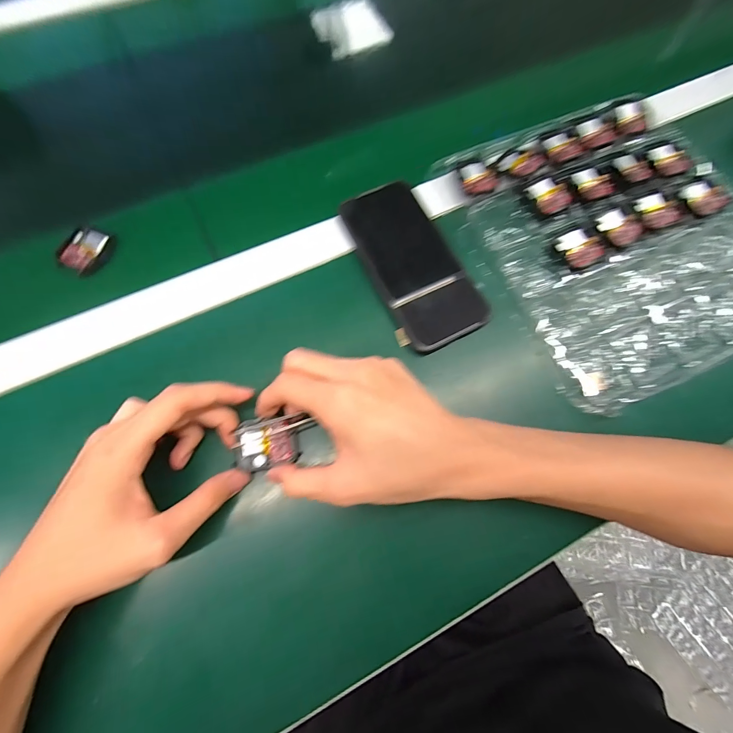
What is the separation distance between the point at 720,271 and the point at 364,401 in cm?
38.0

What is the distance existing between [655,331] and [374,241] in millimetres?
263

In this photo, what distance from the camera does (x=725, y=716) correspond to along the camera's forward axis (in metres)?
0.791

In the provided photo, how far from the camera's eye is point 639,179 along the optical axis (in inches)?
13.69

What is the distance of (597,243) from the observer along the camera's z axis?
1.046 feet

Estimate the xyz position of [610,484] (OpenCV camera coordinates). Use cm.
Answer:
(15.8, 7.6, 22.3)

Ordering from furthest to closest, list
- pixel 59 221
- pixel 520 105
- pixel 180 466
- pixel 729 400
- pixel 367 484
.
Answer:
pixel 520 105, pixel 59 221, pixel 729 400, pixel 180 466, pixel 367 484

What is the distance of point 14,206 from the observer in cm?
87.4

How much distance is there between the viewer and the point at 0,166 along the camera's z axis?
808mm

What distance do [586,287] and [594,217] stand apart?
7.3cm

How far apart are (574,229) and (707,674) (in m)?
1.176

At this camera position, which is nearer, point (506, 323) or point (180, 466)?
point (180, 466)

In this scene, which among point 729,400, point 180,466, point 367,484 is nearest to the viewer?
point 367,484

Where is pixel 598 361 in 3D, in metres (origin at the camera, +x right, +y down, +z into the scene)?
(0.201, -0.005, 0.300)

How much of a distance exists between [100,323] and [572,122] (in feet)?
1.648

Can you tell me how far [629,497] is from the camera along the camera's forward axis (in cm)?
22.0

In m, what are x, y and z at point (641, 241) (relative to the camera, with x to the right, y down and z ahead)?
(0.263, -0.120, 0.330)

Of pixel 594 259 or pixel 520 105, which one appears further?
pixel 520 105

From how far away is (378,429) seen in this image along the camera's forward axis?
206 millimetres

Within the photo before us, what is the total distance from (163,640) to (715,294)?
1.757 feet

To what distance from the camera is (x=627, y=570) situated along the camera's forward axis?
0.837 meters

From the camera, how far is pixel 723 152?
0.442 meters
